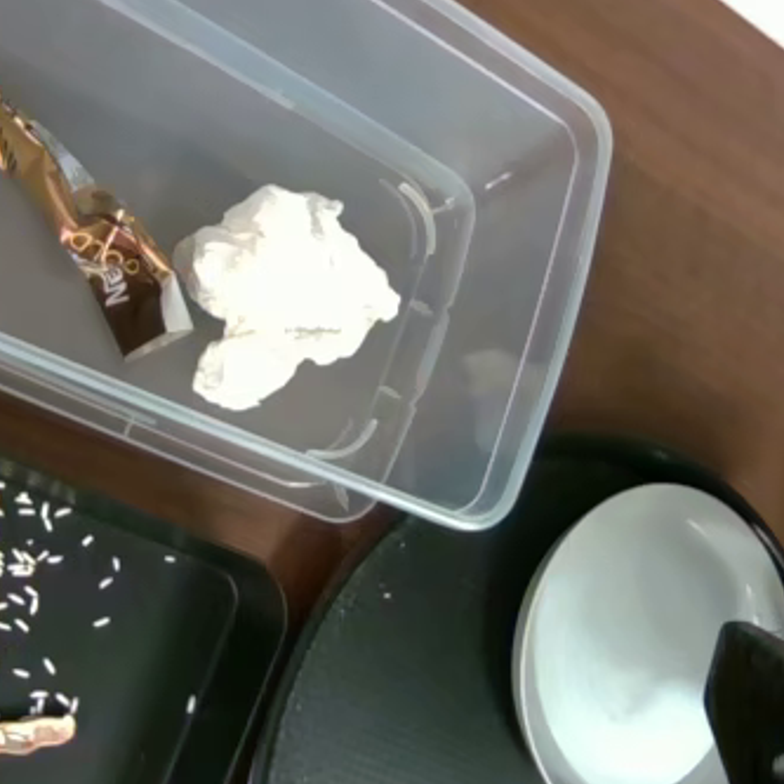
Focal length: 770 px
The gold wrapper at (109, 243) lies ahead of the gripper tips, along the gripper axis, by 0.227 meters.
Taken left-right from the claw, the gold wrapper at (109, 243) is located 0.092 meters left.
